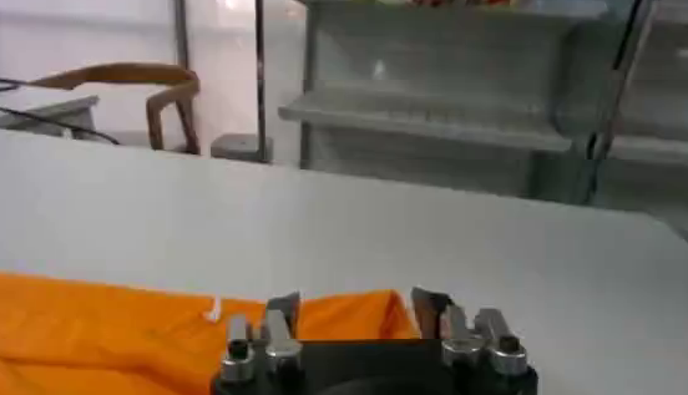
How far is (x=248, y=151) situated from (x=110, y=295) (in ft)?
4.609

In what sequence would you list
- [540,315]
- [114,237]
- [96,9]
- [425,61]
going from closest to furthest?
[540,315]
[114,237]
[425,61]
[96,9]

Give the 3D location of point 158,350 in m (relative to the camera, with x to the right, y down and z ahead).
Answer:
(-0.128, 0.106, 0.282)

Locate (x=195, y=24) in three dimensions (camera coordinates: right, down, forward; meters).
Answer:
(-0.687, -0.796, 1.944)

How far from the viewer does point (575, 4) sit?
42.91 inches

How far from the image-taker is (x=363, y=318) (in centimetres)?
32.8

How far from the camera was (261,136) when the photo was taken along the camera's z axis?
130.2cm

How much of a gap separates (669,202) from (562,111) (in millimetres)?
424

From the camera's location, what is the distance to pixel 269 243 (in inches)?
17.57

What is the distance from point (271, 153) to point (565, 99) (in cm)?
98.2

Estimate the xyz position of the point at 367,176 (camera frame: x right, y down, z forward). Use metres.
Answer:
(0.097, -0.086, 1.733)

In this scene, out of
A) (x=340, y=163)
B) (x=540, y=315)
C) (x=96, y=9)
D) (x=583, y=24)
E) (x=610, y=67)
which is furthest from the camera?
(x=96, y=9)

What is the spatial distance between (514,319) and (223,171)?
458 millimetres

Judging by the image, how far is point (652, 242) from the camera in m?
0.501

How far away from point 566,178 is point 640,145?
20.4 centimetres

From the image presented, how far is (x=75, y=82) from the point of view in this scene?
1727 mm

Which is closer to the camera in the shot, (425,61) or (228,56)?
(425,61)

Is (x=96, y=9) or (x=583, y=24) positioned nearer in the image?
(x=583, y=24)

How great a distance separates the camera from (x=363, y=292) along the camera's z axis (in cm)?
37.4

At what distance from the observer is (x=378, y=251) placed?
443mm

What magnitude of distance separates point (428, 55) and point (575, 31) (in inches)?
18.94

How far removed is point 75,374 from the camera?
0.882 ft

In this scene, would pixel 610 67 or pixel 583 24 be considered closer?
pixel 610 67
